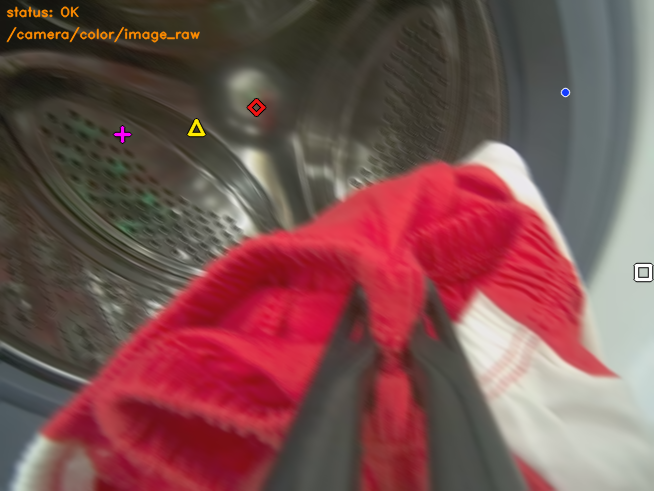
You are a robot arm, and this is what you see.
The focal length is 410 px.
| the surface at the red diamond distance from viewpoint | 18.7 inches |
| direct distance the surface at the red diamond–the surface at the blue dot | 15.4 inches |
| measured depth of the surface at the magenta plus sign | 19.4 inches |
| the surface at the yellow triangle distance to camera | 19.1 inches |
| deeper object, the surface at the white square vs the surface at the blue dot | The surface at the white square |
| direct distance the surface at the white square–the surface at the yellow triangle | 17.8 inches |
